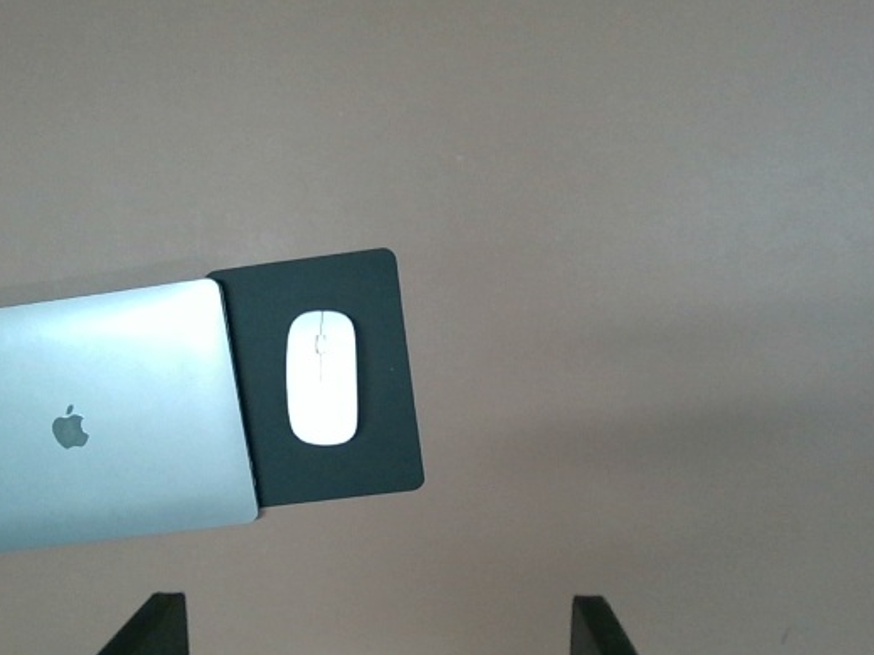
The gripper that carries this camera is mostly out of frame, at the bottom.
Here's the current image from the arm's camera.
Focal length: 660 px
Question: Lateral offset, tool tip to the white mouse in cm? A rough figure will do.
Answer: Left 7 cm.

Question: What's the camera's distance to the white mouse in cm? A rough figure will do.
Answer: 54 cm.

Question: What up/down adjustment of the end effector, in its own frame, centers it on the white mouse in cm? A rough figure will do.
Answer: Up 5 cm.

